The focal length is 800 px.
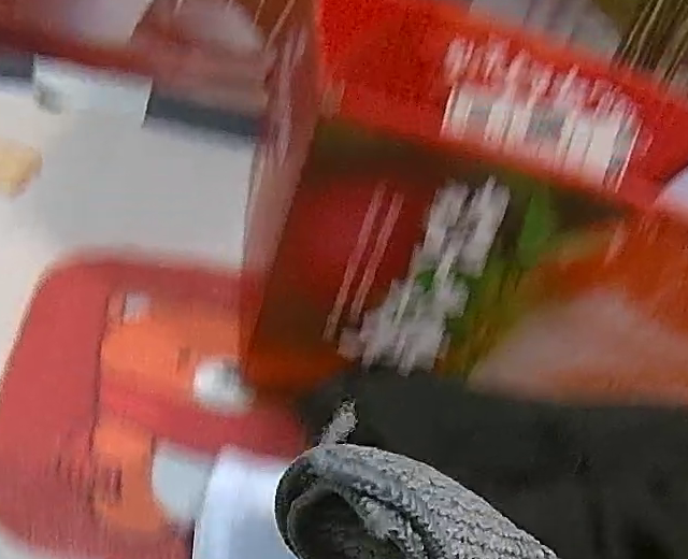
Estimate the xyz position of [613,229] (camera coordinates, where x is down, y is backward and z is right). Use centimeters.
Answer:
(-2.0, -28.5, 9.9)

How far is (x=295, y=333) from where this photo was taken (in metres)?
0.30

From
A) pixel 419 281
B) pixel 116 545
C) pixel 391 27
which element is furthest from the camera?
pixel 391 27

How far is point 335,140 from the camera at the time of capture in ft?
0.86

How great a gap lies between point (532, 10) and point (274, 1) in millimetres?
226

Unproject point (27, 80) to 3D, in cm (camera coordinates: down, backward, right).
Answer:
(-15.0, -53.5, -22.8)

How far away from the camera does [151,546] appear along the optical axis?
0.778 ft

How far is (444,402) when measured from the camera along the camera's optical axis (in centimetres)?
26.8

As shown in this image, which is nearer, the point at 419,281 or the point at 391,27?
the point at 419,281

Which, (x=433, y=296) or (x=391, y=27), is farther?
(x=391, y=27)

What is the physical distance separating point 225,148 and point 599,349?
28.9 cm

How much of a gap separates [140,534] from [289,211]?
119 mm

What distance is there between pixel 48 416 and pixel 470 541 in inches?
7.31

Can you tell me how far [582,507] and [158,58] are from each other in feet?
1.88

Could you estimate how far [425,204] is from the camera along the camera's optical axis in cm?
27.7

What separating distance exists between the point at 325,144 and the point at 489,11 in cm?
47.8

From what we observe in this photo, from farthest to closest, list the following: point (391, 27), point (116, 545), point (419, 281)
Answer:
point (391, 27) → point (419, 281) → point (116, 545)

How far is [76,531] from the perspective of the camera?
23.3cm

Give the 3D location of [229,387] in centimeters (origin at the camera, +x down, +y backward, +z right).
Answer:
(4.2, -31.4, -4.6)

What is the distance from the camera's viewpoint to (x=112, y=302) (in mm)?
340

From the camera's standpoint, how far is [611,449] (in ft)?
0.88

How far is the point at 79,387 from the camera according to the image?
28.9 centimetres
